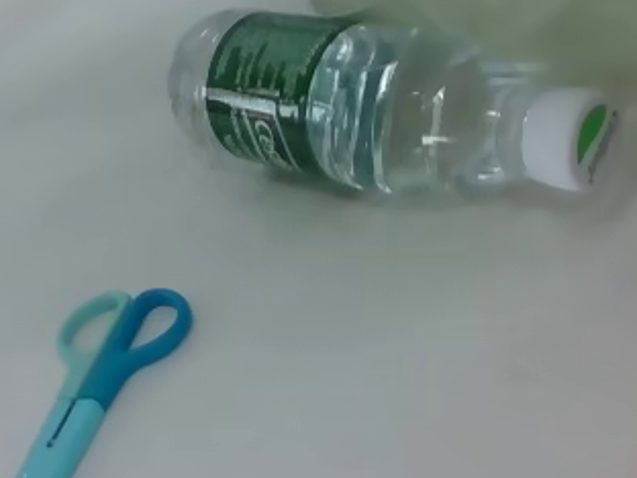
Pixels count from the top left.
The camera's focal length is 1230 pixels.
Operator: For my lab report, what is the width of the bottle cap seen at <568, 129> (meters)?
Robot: 0.028
